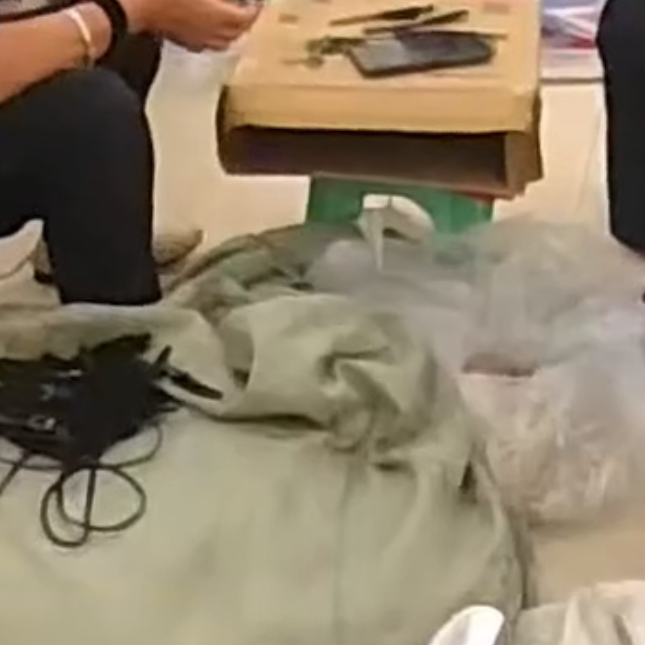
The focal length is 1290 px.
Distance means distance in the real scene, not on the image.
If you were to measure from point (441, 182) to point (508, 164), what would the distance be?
0.299 ft

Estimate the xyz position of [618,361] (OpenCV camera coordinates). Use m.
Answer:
(0.346, 0.045, 1.501)

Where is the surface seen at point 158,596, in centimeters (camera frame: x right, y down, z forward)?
(-12.9, 21.6, 102.1)

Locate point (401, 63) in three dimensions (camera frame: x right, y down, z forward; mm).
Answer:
(97, -318, 1575)

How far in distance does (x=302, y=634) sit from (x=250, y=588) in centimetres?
5.7

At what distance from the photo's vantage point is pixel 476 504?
116.8 cm

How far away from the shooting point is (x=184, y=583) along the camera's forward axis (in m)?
1.035

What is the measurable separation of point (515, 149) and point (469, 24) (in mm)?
258

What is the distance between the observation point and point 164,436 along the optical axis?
1.176 metres

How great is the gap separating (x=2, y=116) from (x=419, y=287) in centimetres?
53.1

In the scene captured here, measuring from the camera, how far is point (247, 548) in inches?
42.62

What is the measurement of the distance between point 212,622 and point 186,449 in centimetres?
21.2

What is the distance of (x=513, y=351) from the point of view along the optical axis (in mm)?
1516

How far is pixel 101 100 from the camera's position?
1322 mm

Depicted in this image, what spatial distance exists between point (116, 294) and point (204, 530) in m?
0.364

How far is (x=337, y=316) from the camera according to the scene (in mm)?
1262

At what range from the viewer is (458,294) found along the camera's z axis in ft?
5.073

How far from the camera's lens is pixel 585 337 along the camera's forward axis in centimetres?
153.3
